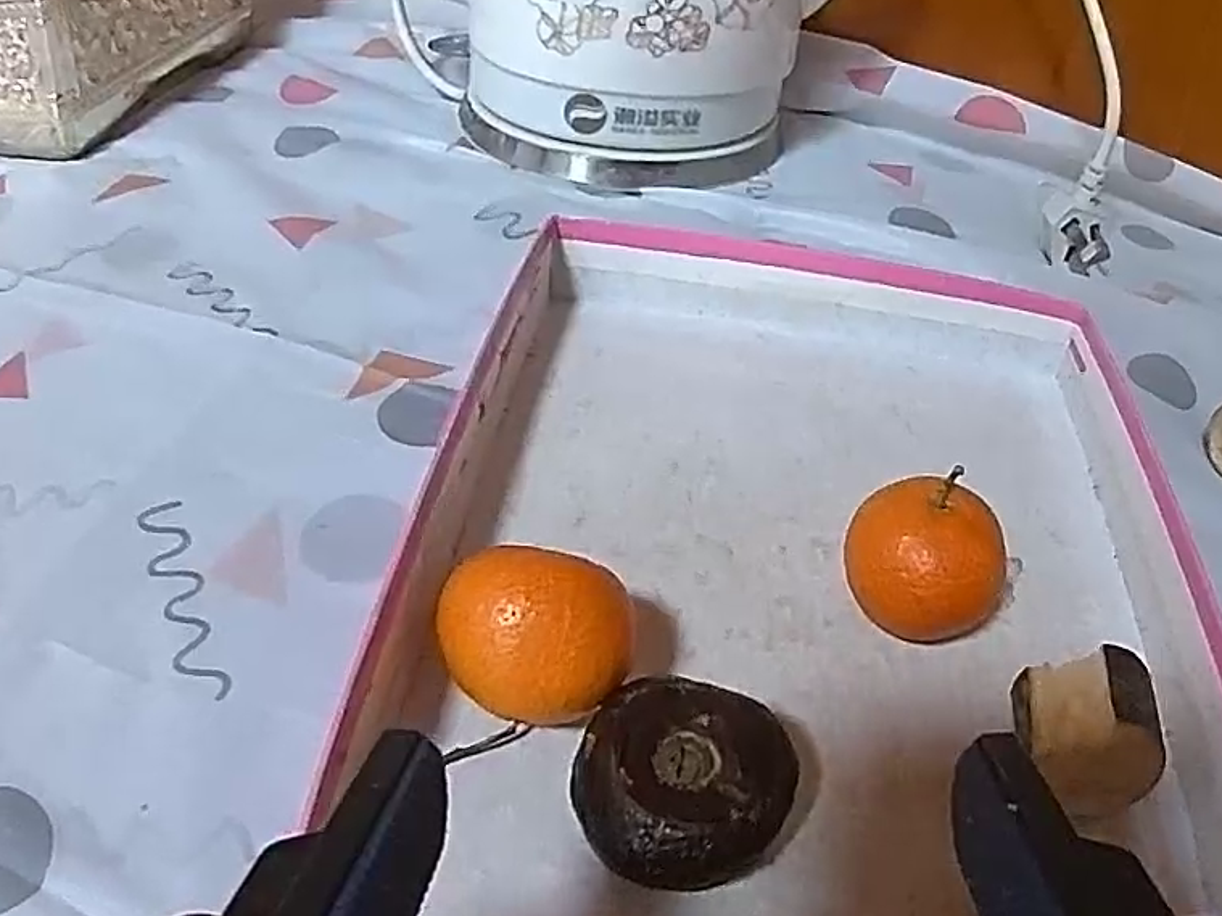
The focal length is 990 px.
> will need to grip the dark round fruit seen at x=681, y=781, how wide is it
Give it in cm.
4.0
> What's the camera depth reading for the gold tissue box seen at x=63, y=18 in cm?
34.6
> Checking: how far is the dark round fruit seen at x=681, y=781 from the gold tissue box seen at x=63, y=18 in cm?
42.4
